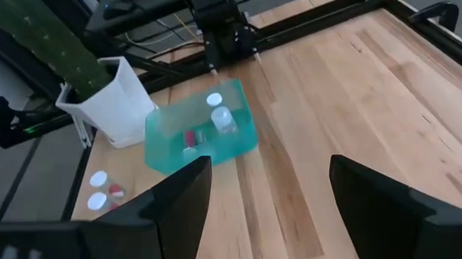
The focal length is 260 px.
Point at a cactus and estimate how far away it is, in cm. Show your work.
Position in the image: (19, 14)
Edges: (27, 48), (58, 17)
Span in pixels = √((58 - 27)² + (48 - 17)²) = 44 px
Actual span ≈ 6.5 cm
Distance from the camera = focal length · actual span / span in pixels = 260 · 6.5 / 44 = 38.4 cm
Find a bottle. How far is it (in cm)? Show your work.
Position in the image: (223, 120)
Edges: (211, 118), (229, 110)
Span in pixels = √((229 - 211)² + (118 - 110)²) = 20 px
Actual span ≈ 3.2 cm
Distance from the camera = focal length · actual span / span in pixels = 260 · 3.2 / 20 = 41.6 cm
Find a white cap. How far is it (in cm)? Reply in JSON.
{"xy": [96, 201], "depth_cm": 39.1}
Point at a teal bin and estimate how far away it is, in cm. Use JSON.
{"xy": [177, 121], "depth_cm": 49.2}
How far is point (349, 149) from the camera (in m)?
0.391
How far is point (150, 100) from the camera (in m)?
0.538
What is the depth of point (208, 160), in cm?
10.2
